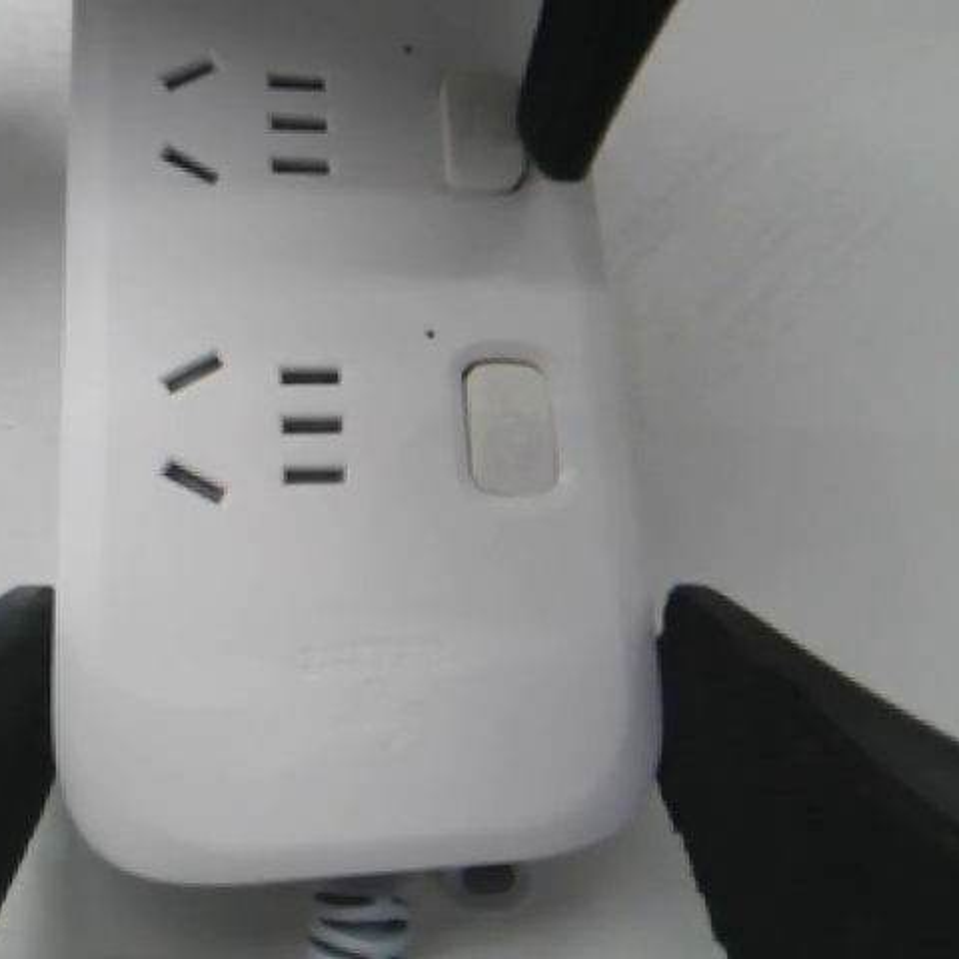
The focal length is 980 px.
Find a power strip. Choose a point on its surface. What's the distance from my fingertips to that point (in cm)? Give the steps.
Where the fingertips would meet: pixel (369, 697), depth: about 12.0 cm
Power strip: pixel (356, 618), depth: about 11.4 cm
Forward = object depth - fingertip depth = 11.4 - 12.0 = -0.6 cm
Right of the fingertips: about -0.2 cm
Down from the fingertips: about -1.1 cm
Total distance = sqrt(forward^2 + right^2 + down^2) = sqrt((-0.6)^2 + (-0.2)^2 + (-1.1)^2) = 1.3 cm
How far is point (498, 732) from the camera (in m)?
0.11
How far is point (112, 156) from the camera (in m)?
0.13
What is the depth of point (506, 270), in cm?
13.2
